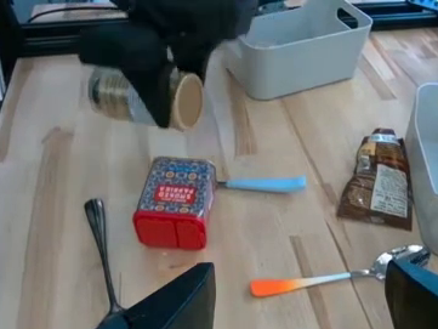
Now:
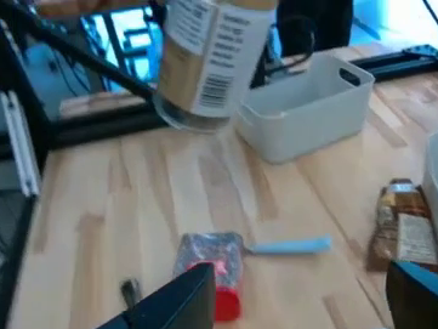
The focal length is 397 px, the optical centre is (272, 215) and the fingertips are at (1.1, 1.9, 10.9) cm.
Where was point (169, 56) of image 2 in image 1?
out of view
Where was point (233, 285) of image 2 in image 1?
[201, 215]
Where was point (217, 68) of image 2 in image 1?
out of view
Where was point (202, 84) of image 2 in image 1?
out of view
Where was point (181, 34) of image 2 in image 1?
out of view
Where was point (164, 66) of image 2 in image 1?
out of view
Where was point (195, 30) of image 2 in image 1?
out of view
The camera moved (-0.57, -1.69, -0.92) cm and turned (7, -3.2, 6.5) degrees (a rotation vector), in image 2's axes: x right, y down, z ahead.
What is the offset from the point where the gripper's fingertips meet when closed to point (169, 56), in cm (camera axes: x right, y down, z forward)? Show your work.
Same point in image 1: out of view, so can't triangulate
Estimated depth: about 23.2 cm
Right of the camera = (x - centre x) * depth / focal length = (169 - 272) * 23.2 / 397 = -6.0 cm
Down from the camera = (y - centre y) * depth / focal length = (56 - 215) * 23.2 / 397 = -9.3 cm
Offset = (right, down, depth) - fingertips = (-6.0, -9.3, 23.2) - (1.1, 1.9, 10.9) = (-7.1, -11.2, 12.3) cm
Is that point where the fingertips would close? no
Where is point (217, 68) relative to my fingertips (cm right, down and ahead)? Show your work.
Same point in image 1: out of view, so can't triangulate
Estimated depth: about 23.0 cm
Right of the camera = (x - centre x) * depth / focal length = (217 - 272) * 23.0 / 397 = -3.2 cm
Down from the camera = (y - centre y) * depth / focal length = (68 - 215) * 23.0 / 397 = -8.5 cm
Offset = (right, down, depth) - fingertips = (-3.2, -8.5, 23.0) - (1.1, 1.9, 10.9) = (-4.3, -10.4, 12.1) cm
Is that point where the fingertips would close? no
